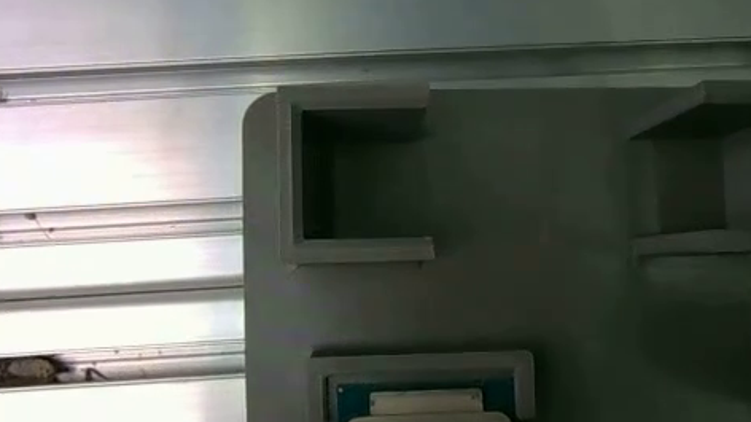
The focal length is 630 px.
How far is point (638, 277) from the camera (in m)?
0.175
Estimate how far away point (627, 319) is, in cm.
17.4
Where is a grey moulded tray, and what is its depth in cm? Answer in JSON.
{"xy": [739, 163], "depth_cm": 16.9}
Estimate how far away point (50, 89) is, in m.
0.180
